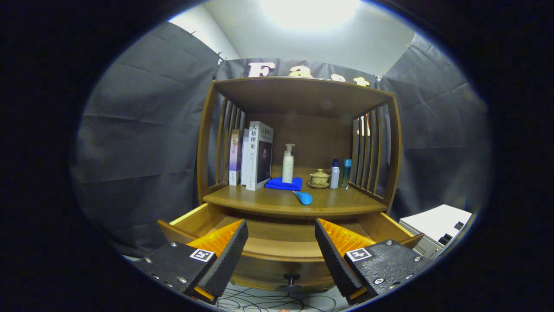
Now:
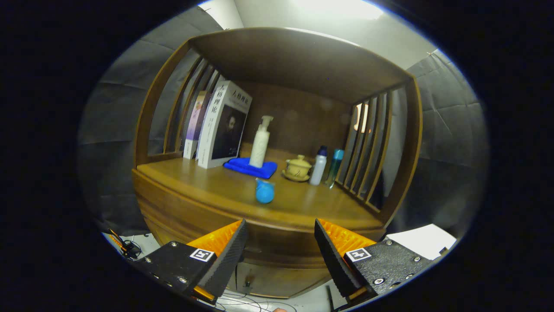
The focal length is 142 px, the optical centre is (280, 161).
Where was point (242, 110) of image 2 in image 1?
[269, 141]
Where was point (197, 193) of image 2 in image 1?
[264, 206]
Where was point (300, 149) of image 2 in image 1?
[318, 163]
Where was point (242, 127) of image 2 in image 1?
[270, 154]
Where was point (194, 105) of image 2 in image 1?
[230, 142]
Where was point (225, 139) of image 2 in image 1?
[262, 166]
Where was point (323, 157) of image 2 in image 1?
[336, 168]
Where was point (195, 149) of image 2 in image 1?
[239, 177]
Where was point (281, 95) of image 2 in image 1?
[294, 122]
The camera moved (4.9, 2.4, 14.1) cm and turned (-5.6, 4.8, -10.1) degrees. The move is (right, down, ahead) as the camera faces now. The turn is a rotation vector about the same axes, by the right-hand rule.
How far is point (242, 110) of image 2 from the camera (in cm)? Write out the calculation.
In image 1: (269, 141)
Lens distortion: too large to triangulate
Estimated depth ≈ 40.5 cm
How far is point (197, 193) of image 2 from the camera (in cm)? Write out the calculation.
In image 1: (264, 206)
Lens distortion: too large to triangulate
Estimated depth ≈ 19.9 cm
